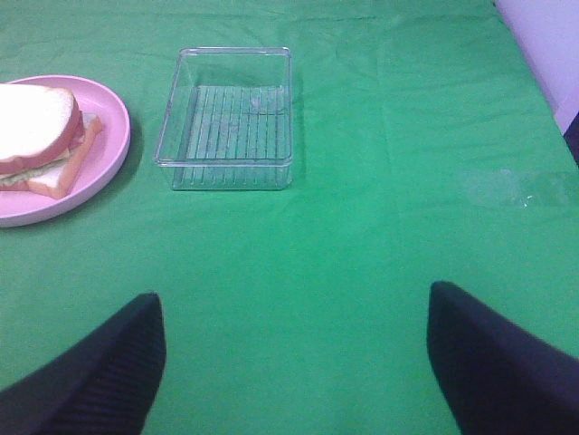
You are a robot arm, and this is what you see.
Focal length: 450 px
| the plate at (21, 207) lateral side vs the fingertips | left |
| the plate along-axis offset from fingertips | 0.31 metres |
